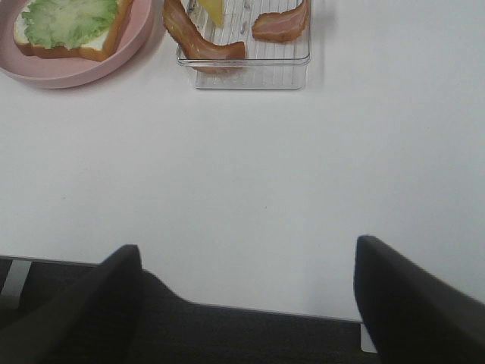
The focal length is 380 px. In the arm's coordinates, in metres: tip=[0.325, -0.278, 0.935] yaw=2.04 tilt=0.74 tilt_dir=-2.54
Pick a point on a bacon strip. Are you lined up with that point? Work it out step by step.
Bacon strip: pixel (273, 26)
Where the gripper would land if it went straight down: (265, 295)
Offset right in the picture ≈ 0.015 m
Offset up in the picture ≈ 0.286 m
Picture right, in the arm's axes = (cos(yaw), sin(yaw)) = (cos(2.04), sin(2.04)) = (-0.452, 0.892)
Picture up, in the arm's axes = (-sin(yaw), cos(yaw)) = (-0.892, -0.452)
Move = offset right × picture right + offset up × picture up = 0.015 × (-0.452, 0.892) + 0.286 × (-0.892, -0.452) = (-0.262, -0.116) m
Goal = tip + move = (0.325, -0.278) + (-0.262, -0.116) = (0.063, -0.394) m
Distance to move = √((-0.262)² + (-0.116)²) = 0.287 m
Lined up (within 0.02 m)? 0.287 ≥ 0.02, so no
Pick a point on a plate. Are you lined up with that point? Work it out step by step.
Plate: pixel (39, 72)
Where the gripper would land if it went straight down: (265, 295)
Offset right in the picture ≈ -0.256 m
Offset up in the picture ≈ 0.249 m
Picture right, in the arm's axes = (cos(yaw), sin(yaw)) = (cos(2.04), sin(2.04)) = (-0.452, 0.892)
Picture up, in the arm's axes = (-sin(yaw), cos(yaw)) = (-0.892, -0.452)
Move = offset right × picture right + offset up × picture up = -0.256 × (-0.452, 0.892) + 0.249 × (-0.892, -0.452) = (-0.106, -0.341) m
Goal = tip + move = (0.325, -0.278) + (-0.106, -0.341) = (0.219, -0.619) m
Distance to move = √((-0.106)² + (-0.341)²) = 0.357 m
Lined up (within 0.02 m)? 0.357 ≥ 0.02, so no
